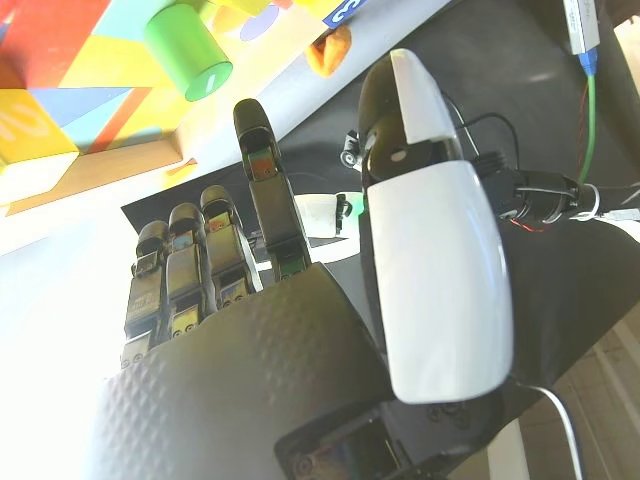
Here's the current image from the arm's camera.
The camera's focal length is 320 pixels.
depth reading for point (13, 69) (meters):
0.09
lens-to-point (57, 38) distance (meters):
0.09
